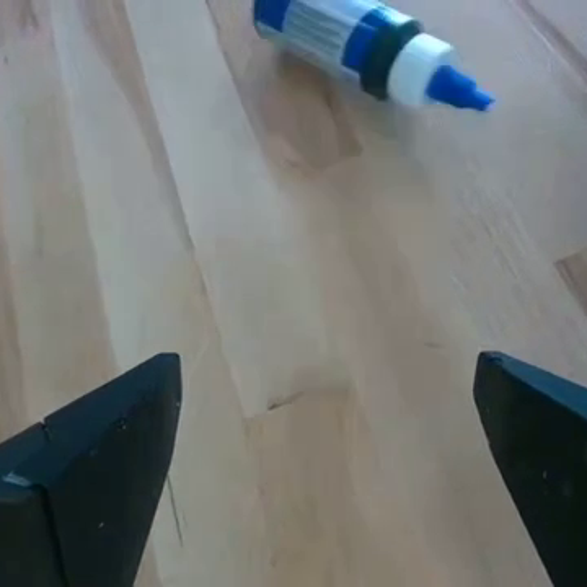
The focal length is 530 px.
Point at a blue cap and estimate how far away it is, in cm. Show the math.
Pixel: (454, 90)
Edges: (432, 76), (485, 109)
Span in the image = √((485 − 432)² + (109 − 76)²) = 62 px
True span ≈ 2.5 cm
Distance = focal length × true span / span in the image = 530 × 2.5 / 62 = 21.4 cm
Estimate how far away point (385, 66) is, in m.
0.22
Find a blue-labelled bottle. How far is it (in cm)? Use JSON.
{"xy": [356, 38], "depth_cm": 22.2}
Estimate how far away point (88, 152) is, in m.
0.27
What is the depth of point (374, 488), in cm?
18.4
